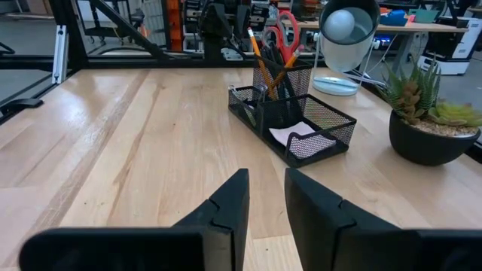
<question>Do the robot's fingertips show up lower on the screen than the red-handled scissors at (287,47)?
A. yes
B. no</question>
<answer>A</answer>
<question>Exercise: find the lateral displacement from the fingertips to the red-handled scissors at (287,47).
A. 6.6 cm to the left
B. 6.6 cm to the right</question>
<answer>B</answer>
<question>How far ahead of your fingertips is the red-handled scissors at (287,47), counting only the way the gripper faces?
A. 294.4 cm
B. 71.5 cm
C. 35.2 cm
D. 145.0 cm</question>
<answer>C</answer>
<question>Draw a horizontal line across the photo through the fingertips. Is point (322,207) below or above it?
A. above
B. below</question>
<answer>B</answer>
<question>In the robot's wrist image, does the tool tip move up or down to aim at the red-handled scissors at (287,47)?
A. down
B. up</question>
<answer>B</answer>
